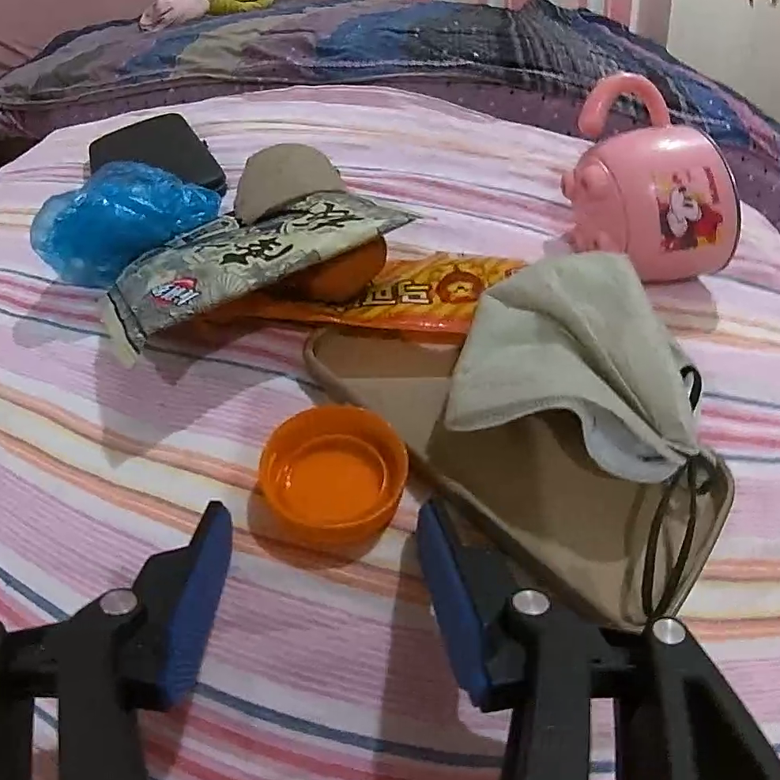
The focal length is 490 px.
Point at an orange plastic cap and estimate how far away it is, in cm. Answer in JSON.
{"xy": [331, 476], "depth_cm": 13.4}
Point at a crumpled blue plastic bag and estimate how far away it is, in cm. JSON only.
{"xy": [118, 220], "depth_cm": 18.6}
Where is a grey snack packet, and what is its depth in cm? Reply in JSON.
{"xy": [241, 255], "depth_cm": 15.7}
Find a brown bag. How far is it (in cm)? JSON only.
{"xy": [557, 496], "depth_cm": 12.6}
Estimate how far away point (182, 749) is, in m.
0.088
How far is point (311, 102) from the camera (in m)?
0.337
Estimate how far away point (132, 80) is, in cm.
81.4
